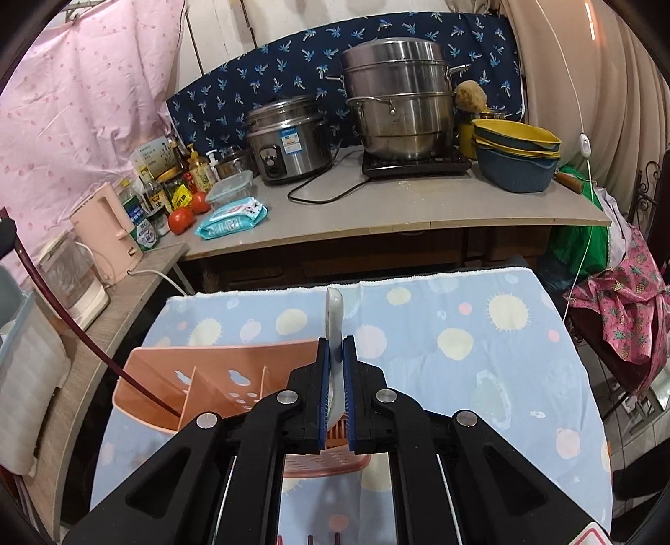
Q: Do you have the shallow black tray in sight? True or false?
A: False
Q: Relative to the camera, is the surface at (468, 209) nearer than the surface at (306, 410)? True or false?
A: False
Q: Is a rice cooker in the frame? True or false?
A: True
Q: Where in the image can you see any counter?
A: (419, 206)
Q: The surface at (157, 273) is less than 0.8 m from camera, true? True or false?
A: True
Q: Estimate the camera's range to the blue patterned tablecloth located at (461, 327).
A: 0.296 m
